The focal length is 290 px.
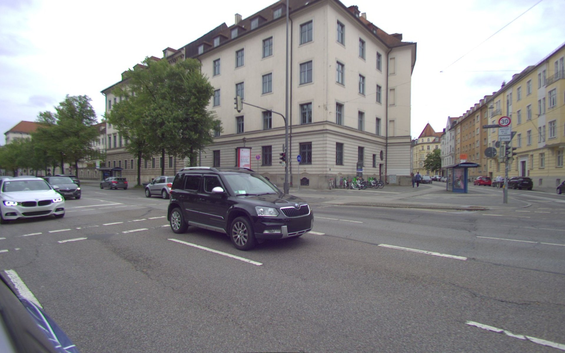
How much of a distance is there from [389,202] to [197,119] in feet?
60.5

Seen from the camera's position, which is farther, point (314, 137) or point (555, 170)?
point (555, 170)

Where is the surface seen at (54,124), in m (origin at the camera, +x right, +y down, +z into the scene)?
(-43.23, -9.62, 56.72)

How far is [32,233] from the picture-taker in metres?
7.78

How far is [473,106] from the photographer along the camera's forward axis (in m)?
76.0

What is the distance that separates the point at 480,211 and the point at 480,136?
223 ft

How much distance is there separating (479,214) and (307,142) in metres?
20.1

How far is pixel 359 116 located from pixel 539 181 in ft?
97.7

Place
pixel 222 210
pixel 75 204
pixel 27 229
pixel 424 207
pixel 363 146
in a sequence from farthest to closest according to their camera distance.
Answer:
1. pixel 363 146
2. pixel 75 204
3. pixel 424 207
4. pixel 27 229
5. pixel 222 210

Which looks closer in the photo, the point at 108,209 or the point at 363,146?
the point at 108,209

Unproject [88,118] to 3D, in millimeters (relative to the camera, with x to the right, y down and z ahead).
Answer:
(-35095, -10322, 54261)

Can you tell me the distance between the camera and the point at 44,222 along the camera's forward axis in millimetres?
9734

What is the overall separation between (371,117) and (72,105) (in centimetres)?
4976

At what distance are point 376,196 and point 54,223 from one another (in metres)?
18.0

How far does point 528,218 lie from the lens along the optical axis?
10.3 metres

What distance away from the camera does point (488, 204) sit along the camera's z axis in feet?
51.2

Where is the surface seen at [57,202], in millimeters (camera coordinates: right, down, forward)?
(-8287, 990, 11020)

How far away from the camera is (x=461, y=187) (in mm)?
25680

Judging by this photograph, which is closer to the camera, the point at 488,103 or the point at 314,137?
the point at 314,137

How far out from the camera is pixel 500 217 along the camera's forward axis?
10.7 m

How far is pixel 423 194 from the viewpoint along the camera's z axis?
23.4 metres

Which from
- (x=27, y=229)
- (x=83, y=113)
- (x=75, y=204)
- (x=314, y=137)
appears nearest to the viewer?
(x=27, y=229)

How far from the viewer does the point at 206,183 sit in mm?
6877
